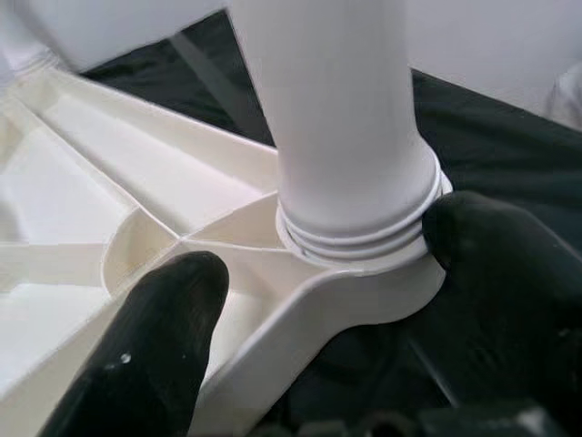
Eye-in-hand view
Tell me how far into the scene the point at [363, 374] sits, measured from the camera. Answer in a sentence.
That's 10.9 cm.

I want to know how far the point at [296, 384] is from the camera. Tell me briefly.
Close to 11.2 cm.

I need to know: is the point at [367, 102] over 6.2 cm from the camera?
Yes

Measure the straight-line distance from the point at [367, 102] to the point at [363, 374]. Tell me briefly.
About 7.8 cm.

Depth estimate for the point at [178, 165], please. Answer in a sentence.
Its depth is about 22.9 cm.

